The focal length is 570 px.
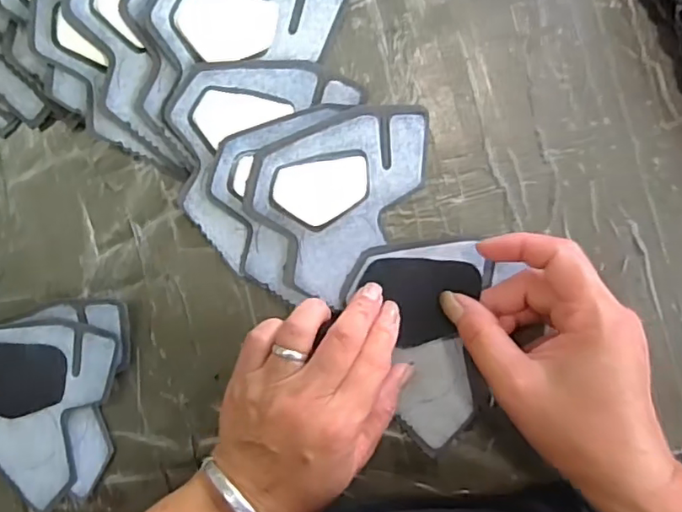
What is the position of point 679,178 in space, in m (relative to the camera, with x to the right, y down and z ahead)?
(0.184, -0.043, 0.348)

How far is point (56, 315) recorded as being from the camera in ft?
1.06

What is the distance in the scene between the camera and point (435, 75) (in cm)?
34.0

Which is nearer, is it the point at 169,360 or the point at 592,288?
the point at 592,288

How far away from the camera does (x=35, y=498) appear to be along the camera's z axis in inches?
13.33

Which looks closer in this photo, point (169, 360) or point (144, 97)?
point (144, 97)

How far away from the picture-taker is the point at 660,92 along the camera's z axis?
0.34m

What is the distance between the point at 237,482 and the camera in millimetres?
297

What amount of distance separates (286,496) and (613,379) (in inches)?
6.56

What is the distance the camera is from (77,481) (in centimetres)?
33.9

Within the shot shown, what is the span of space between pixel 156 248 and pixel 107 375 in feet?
0.28

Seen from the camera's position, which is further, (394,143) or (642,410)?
(394,143)

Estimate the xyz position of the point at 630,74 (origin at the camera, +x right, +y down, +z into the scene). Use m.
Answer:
(0.156, -0.100, 0.342)

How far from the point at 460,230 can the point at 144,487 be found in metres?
0.25

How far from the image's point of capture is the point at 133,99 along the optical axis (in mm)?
307

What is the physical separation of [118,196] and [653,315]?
1.059ft

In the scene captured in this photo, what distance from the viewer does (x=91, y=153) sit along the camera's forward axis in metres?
0.34

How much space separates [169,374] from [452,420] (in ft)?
0.57

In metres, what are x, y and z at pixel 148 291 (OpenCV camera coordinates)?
(-0.121, 0.022, 0.343)

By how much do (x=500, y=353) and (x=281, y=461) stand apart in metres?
0.12

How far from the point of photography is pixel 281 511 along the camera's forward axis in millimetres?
296
